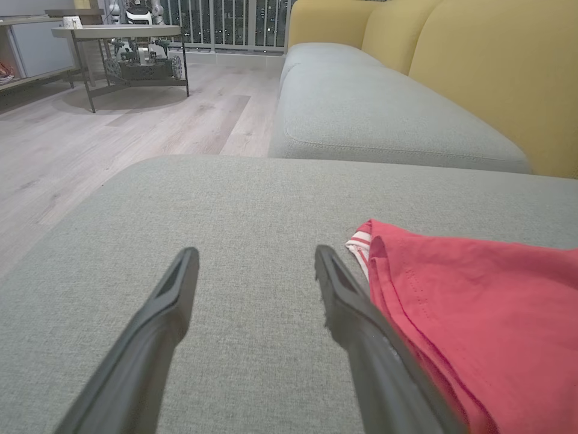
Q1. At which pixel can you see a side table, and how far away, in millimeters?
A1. column 129, row 32, 1613 mm

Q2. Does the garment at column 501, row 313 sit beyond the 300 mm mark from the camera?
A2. no

